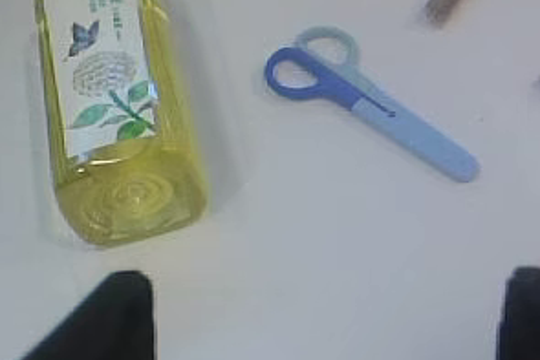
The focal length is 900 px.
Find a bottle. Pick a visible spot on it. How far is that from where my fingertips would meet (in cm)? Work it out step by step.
Where the fingertips would meet: pixel (326, 329), depth ≈ 12.0 cm
Bottle: pixel (110, 86), depth ≈ 38.7 cm
Forward = object depth − fingertip depth = 38.7 − 12.0 = 26.7 cm
Right of the fingertips ≈ -8.8 cm
Down from the fingertips ≈ -3.4 cm
Total distance = √(forward² + right² + down²) = √(26.7² + (-8.8)² + (-3.4)²) = 28.3 cm
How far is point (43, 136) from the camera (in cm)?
45.3
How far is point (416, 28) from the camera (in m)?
0.481
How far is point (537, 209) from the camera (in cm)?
40.6
